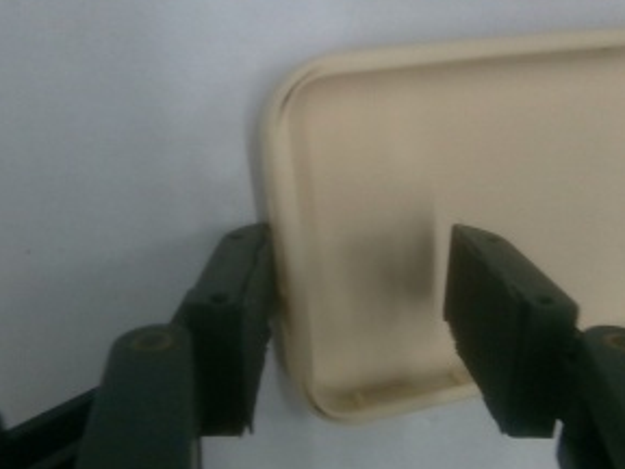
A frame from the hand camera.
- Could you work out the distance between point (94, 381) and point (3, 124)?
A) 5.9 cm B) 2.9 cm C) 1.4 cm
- A
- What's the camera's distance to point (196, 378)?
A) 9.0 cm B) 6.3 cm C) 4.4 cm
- B
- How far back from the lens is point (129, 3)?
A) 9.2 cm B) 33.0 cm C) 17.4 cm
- A
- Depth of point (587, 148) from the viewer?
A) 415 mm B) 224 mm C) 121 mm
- C
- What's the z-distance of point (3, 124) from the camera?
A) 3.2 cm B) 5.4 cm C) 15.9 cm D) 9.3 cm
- D
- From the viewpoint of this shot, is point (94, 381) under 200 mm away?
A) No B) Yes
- B
